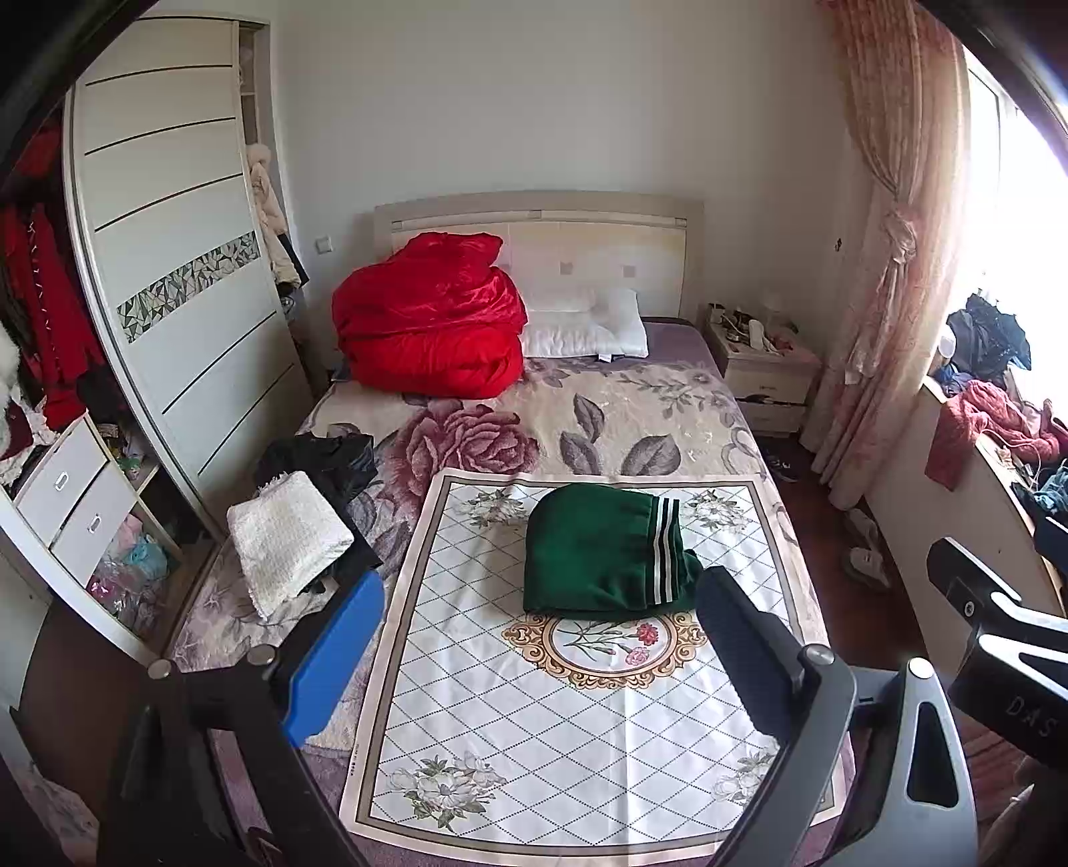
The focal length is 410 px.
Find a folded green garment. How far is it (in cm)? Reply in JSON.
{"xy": [601, 554], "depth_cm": 76.5}
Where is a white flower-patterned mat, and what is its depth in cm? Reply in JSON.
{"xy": [575, 721], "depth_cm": 56.7}
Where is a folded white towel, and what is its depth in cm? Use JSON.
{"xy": [288, 534], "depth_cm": 75.0}
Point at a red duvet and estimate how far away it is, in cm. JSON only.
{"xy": [428, 327], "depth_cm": 119.0}
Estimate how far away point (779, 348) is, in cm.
156.0
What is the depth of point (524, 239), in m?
1.61
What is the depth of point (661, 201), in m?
1.53
